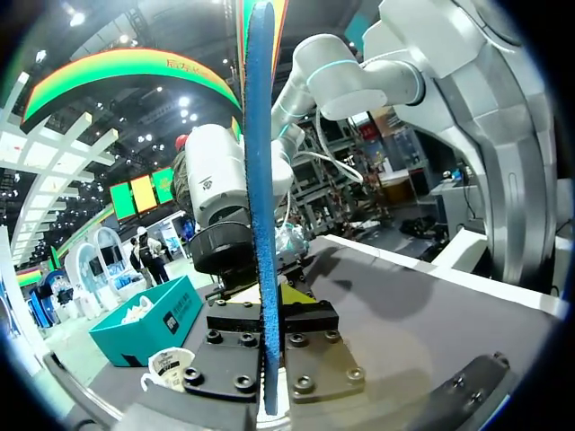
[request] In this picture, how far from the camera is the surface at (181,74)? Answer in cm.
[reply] 306.8 cm
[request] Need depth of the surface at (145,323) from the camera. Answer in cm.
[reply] 30.3 cm
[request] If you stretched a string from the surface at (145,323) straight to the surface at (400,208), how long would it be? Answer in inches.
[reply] 141.1 in
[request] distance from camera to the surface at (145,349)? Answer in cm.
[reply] 28.9 cm
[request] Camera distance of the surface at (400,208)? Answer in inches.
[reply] 114.5 in
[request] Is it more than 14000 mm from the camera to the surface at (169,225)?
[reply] No
